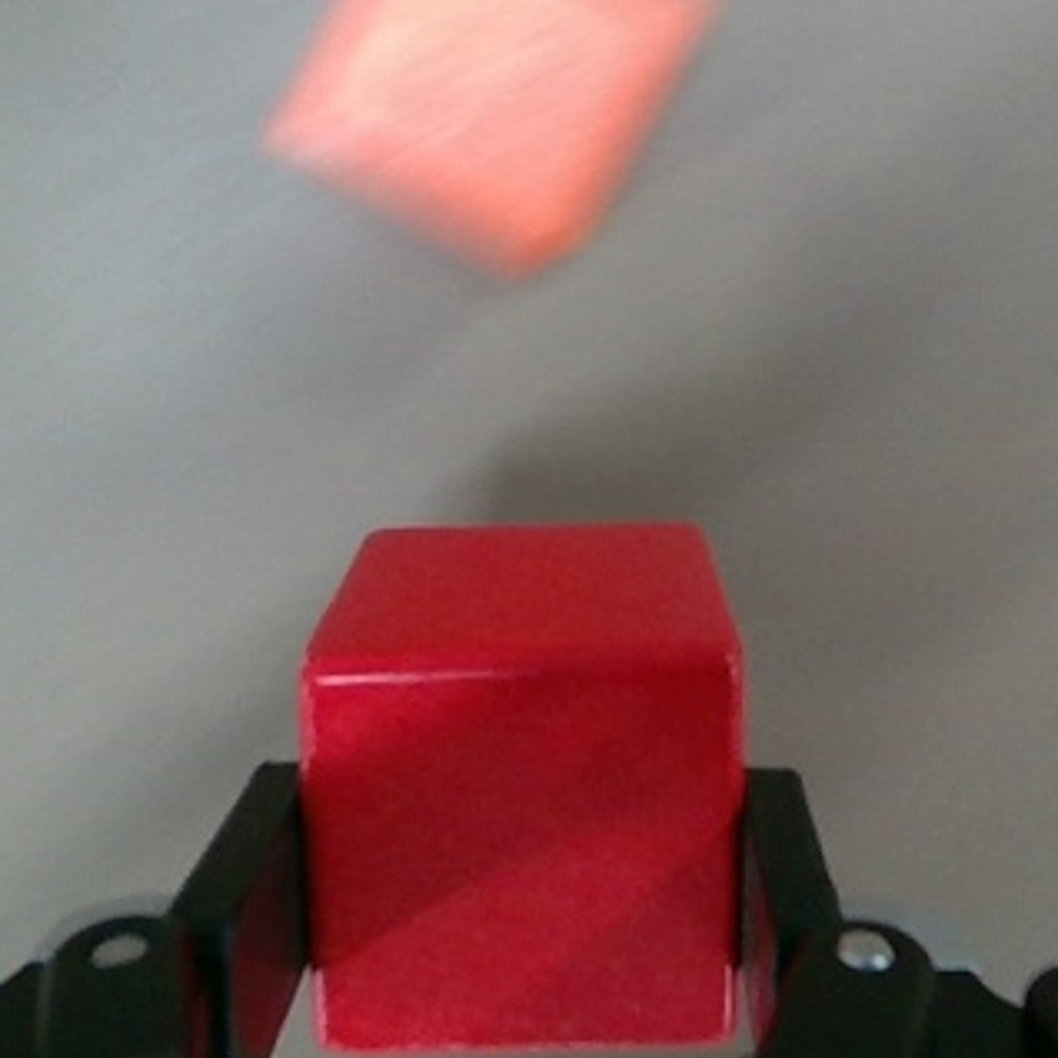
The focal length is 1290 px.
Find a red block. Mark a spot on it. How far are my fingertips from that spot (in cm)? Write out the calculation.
Where the fingertips would meet: pixel (524, 834), depth ~ 16.4 cm
Red block: pixel (517, 690), depth ~ 13.7 cm
Forward = object depth - fingertip depth = 13.7 - 16.4 = -2.7 cm
Right of the fingertips ~ 0.1 cm
Down from the fingertips ~ -2.6 cm
Total distance = sqrt(forward**2 + right**2 + down**2) = sqrt((-2.7)**2 + 0.1**2 + (-2.6)**2) = 3.7 cm
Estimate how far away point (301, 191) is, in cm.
25.7
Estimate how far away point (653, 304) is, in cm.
26.7
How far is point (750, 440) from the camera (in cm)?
27.3
